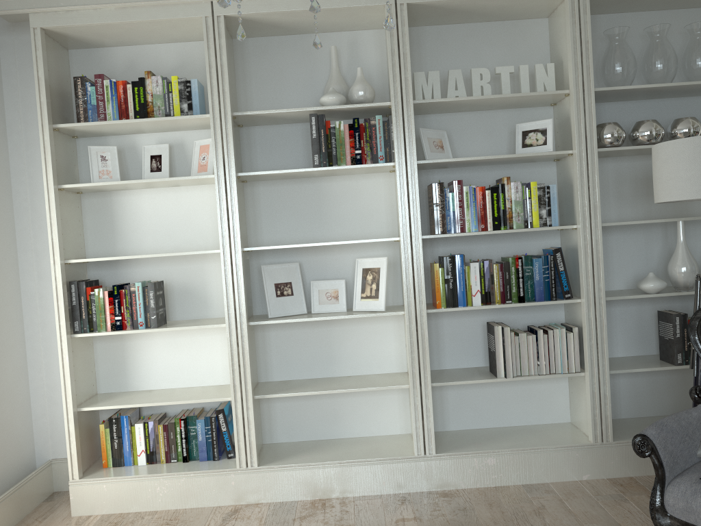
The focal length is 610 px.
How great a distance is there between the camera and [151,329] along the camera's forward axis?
131 inches

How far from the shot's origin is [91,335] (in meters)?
3.32

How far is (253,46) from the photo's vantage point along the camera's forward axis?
360 cm

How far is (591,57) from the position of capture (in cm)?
324

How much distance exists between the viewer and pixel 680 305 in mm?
3675

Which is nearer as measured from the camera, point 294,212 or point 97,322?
point 97,322

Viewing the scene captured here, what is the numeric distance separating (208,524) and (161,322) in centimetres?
111

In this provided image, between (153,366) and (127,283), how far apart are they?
1.76 feet

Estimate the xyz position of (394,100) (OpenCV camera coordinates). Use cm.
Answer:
(24, -87, 325)

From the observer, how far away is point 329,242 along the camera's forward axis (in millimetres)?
3312

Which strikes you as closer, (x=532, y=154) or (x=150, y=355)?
(x=532, y=154)

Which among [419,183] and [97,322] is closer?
[97,322]

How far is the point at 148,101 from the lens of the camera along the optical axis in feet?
11.2

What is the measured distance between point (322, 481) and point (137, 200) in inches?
76.7

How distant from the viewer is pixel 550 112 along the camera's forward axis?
143 inches

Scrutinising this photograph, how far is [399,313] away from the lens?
3.33m

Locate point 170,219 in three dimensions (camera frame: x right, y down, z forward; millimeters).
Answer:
(-1075, -260, 3630)

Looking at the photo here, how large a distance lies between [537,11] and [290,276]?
2080 mm

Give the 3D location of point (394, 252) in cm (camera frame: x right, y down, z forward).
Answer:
(27, -6, 365)

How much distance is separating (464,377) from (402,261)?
2.53ft

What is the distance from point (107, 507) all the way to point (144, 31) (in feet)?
8.61
